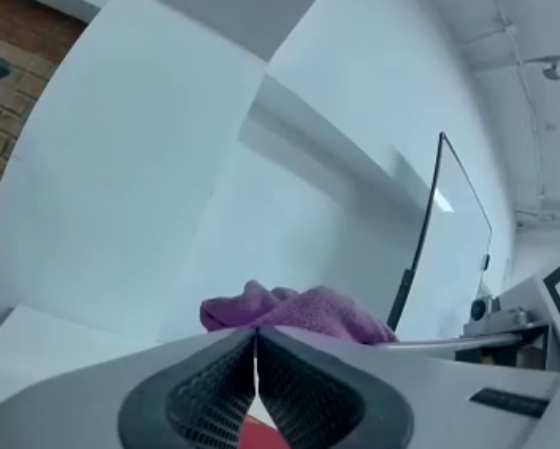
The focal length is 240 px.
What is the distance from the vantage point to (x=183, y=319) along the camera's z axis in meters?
0.657

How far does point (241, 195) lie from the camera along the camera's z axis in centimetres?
72.1

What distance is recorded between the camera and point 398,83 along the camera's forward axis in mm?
919

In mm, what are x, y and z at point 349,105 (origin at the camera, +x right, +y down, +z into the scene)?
(240, -393, 740)

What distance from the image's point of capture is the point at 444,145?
0.863 meters

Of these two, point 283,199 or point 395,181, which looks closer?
point 283,199

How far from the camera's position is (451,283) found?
1046 mm

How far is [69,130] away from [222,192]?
0.432 meters

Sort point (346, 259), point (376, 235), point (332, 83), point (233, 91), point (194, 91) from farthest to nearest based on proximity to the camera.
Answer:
1. point (376, 235)
2. point (346, 259)
3. point (332, 83)
4. point (233, 91)
5. point (194, 91)

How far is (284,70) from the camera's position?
0.588 m

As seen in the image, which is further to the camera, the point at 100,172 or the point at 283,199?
the point at 283,199

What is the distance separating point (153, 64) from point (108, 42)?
0.352ft

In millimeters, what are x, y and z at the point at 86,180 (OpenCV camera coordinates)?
(-354, -79, 352)

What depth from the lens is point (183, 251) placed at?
471 millimetres

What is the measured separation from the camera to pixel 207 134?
0.471m

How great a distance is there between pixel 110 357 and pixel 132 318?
103 millimetres

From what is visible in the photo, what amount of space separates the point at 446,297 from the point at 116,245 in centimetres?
131.9

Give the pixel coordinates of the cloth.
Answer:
(297,313)
